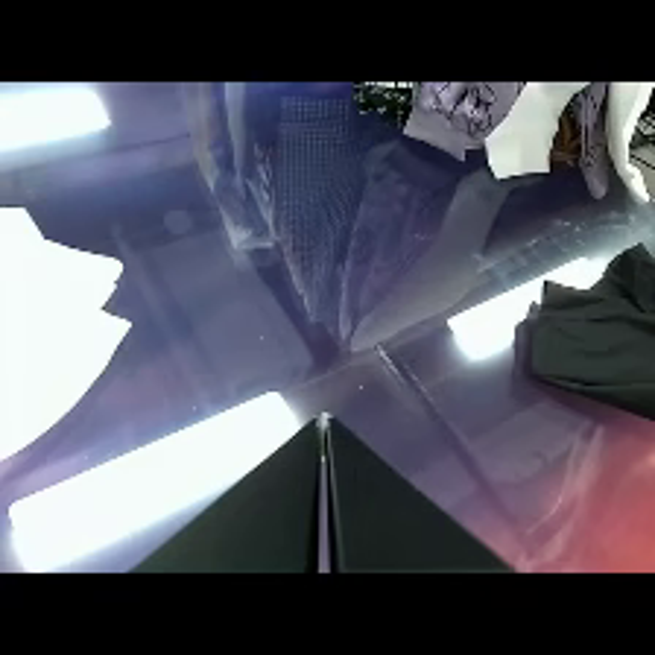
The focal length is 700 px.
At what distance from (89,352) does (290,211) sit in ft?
0.937

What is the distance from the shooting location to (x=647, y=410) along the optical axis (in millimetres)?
730

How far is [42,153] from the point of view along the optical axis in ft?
2.443

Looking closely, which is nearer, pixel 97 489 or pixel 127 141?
pixel 97 489

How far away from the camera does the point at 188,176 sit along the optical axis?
0.777 metres

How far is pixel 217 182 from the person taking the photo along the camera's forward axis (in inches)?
30.83

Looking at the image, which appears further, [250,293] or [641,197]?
[641,197]

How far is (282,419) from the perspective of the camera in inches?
24.74

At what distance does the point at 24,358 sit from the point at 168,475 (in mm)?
162

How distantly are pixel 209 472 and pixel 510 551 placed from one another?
26.8 cm

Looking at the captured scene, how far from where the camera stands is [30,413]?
0.574 m

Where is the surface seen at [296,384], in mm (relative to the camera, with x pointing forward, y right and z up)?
(654, -8, -43)

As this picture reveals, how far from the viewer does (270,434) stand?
61.6 cm

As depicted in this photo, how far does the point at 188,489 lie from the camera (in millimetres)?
568

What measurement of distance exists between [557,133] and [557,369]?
1.396ft

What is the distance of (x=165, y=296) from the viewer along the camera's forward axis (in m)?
0.675

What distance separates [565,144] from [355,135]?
32.1cm

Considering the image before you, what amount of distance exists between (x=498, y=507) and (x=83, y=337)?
40.1cm

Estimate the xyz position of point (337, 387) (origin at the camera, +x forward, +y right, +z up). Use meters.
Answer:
(0.663, 0.030, -0.046)

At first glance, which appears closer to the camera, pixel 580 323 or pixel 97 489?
pixel 97 489

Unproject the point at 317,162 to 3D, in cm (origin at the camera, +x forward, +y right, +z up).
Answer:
(84.6, 1.4, 21.3)
